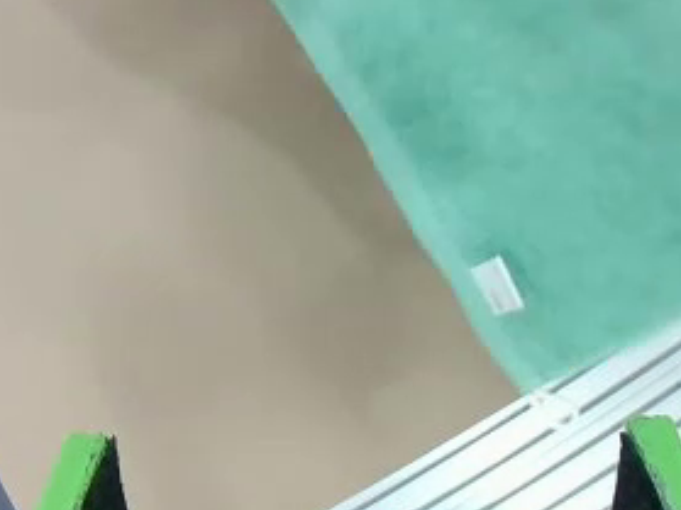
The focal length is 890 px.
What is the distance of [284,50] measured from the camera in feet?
2.256

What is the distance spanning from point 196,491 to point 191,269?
17.2 cm

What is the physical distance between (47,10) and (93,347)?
0.954 feet

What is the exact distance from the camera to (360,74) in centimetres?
50.5

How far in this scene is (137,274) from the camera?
2.255 ft

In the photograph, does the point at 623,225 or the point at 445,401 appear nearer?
the point at 623,225

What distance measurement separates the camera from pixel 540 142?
0.522m

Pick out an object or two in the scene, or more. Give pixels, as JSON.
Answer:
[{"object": "small white label", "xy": [491, 284]}]

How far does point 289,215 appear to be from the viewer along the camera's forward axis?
676 millimetres

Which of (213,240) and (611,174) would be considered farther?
(213,240)

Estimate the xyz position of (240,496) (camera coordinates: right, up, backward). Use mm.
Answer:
(-77, -185, -660)

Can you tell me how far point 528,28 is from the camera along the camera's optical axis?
50.4 centimetres

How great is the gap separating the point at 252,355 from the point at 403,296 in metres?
0.123

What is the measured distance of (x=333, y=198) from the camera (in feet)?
2.208

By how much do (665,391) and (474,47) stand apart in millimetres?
414

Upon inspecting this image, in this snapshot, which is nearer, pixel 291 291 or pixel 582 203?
pixel 582 203

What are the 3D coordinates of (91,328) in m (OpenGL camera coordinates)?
(-0.198, -0.059, -0.688)

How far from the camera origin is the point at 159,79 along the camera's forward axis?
0.700m
